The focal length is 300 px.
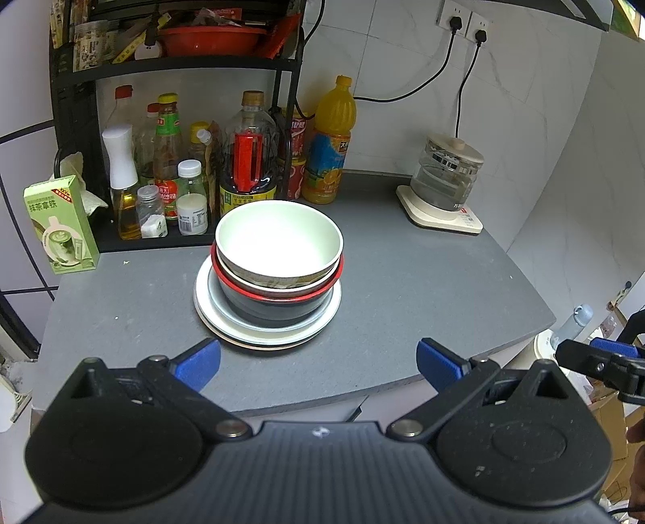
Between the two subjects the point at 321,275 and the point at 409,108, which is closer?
the point at 321,275

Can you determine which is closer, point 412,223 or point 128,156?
point 128,156

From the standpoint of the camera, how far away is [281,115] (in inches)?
20.00

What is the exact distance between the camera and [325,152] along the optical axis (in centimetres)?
57.7

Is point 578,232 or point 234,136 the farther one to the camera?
point 578,232

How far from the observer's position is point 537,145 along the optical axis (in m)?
0.813

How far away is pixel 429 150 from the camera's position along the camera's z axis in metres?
0.613

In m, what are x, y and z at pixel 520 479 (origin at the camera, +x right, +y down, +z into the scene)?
(0.038, 0.040, 0.037)

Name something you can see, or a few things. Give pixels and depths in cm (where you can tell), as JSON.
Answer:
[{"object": "red-rimmed bowl", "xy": [277, 310], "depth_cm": 33.9}, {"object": "glass kettle", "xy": [448, 177]}, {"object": "counter", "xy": [423, 290], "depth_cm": 53.3}, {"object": "rack", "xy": [73, 121]}, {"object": "white bowl", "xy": [278, 238], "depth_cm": 41.4}]

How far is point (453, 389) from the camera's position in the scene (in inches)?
2.94

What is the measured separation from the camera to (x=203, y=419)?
2.42 inches

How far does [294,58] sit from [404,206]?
468 millimetres

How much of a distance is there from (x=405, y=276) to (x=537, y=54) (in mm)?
835

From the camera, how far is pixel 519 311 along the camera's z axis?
54.9 cm

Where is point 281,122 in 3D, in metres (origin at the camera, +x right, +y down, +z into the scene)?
(-0.067, -0.251, 0.476)

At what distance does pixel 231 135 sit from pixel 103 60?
28.2 cm

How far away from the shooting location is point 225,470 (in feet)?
0.147

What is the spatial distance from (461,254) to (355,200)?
0.281 metres
